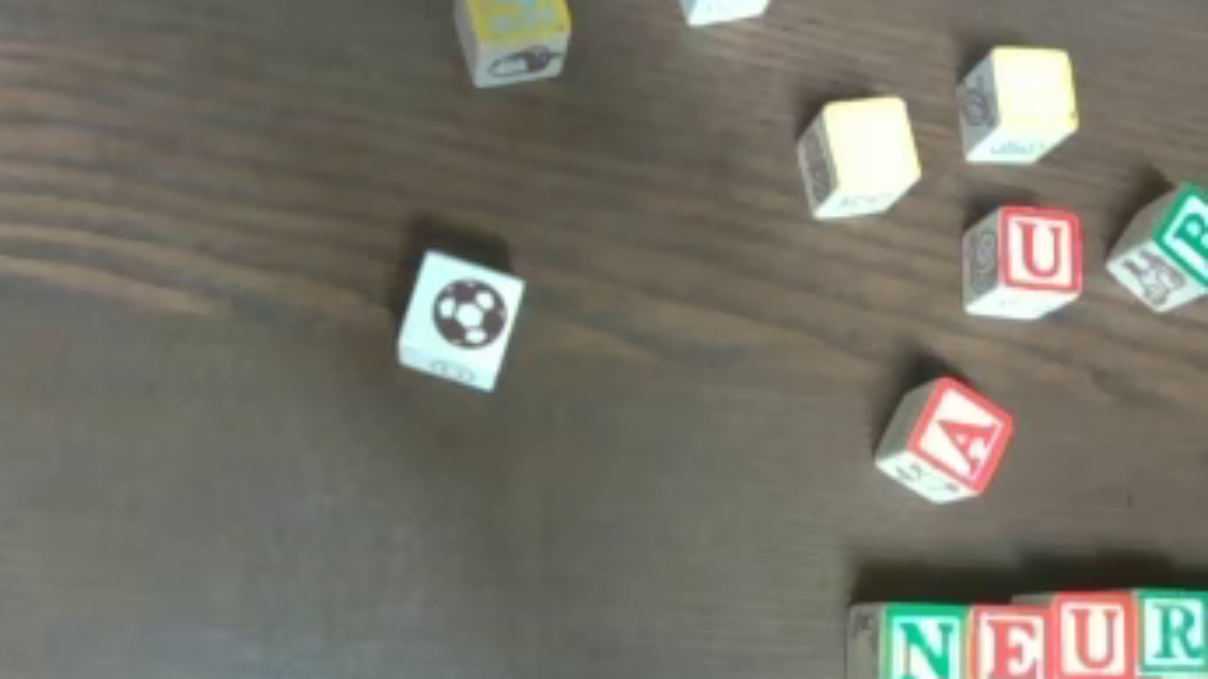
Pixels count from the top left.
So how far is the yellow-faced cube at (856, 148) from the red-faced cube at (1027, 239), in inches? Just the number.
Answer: 3
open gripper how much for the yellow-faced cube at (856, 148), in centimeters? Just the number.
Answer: 4
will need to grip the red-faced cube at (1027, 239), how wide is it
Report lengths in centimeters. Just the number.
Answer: 4
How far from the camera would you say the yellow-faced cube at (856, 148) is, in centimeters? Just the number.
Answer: 38
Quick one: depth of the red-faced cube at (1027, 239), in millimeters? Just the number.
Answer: 388
